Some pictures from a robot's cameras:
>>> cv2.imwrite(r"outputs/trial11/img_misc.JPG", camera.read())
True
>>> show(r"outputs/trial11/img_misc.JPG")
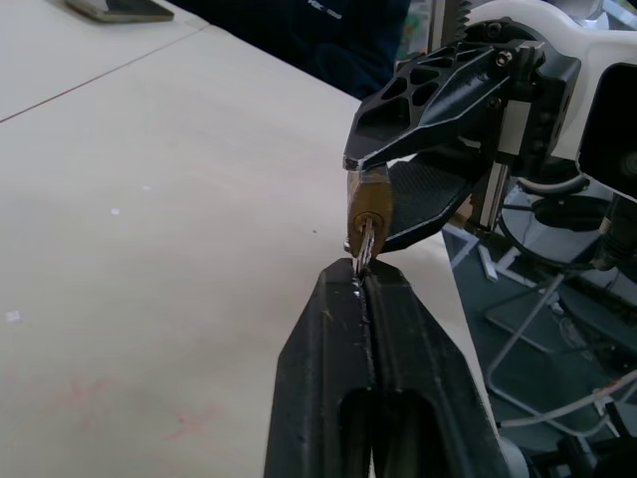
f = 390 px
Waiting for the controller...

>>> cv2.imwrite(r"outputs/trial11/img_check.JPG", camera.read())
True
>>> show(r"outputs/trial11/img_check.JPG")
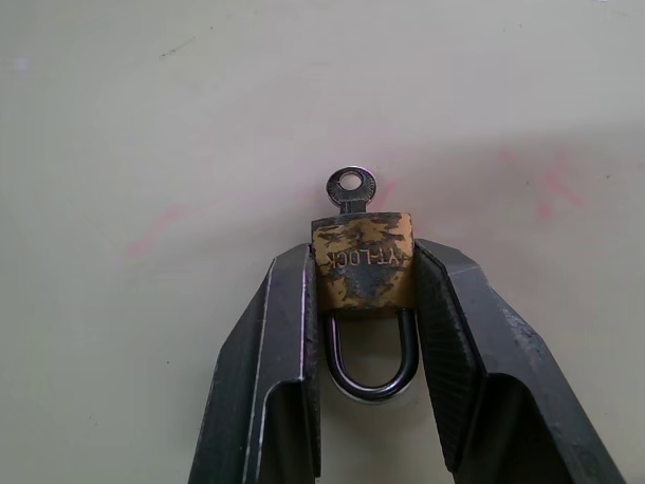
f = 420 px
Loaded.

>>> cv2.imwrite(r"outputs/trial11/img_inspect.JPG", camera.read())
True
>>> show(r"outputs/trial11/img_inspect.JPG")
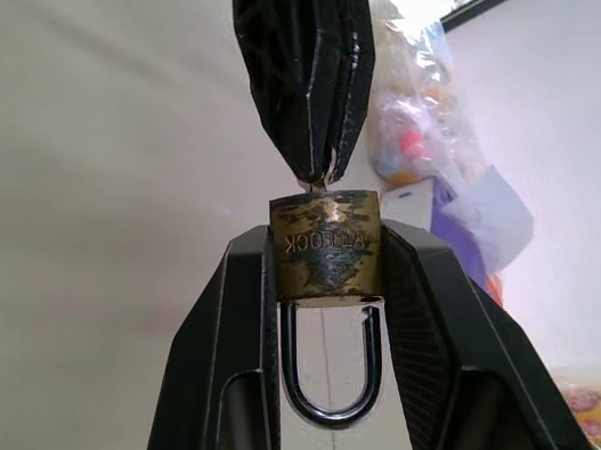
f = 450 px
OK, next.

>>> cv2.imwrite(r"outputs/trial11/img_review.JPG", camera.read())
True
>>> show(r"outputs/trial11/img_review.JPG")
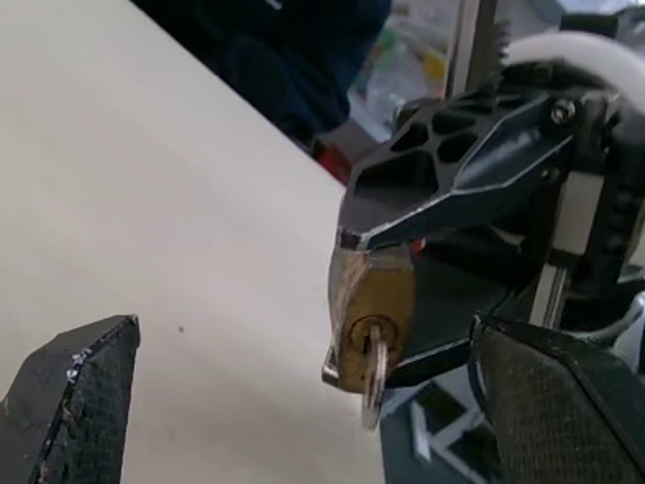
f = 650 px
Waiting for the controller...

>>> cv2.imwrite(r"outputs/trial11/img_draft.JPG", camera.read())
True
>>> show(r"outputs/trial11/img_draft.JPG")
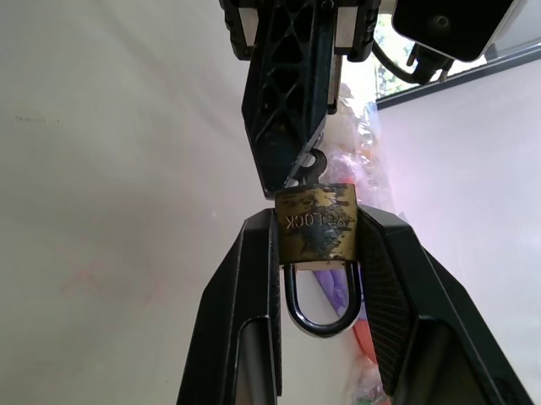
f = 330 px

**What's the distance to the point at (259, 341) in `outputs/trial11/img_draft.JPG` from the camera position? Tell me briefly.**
The camera is 6.2 cm from the point at (259, 341) in `outputs/trial11/img_draft.JPG`.

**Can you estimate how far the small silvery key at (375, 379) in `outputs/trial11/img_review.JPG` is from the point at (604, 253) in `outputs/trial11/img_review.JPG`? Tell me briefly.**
~7.6 cm

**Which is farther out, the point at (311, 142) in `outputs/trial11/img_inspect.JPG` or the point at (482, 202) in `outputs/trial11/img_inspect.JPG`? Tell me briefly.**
The more distant is the point at (482, 202) in `outputs/trial11/img_inspect.JPG`.

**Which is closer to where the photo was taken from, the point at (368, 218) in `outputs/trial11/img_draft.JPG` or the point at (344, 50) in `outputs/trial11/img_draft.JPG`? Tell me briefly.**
That would be the point at (368, 218) in `outputs/trial11/img_draft.JPG`.

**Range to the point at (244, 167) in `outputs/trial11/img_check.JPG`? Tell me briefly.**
Looks like 11.4 cm.

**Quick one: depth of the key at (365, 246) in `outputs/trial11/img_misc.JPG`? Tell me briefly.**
Depth: 9.0 cm.

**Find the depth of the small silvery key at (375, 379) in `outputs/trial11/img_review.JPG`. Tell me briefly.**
I'd say 11.4 cm.

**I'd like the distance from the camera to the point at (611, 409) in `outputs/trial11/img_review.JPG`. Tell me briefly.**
7.1 cm from the camera.

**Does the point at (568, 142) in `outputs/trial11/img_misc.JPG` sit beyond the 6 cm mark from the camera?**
yes

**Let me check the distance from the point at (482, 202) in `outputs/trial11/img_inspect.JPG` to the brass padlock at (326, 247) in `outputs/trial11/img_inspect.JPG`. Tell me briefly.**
They're about 39.1 cm apart.

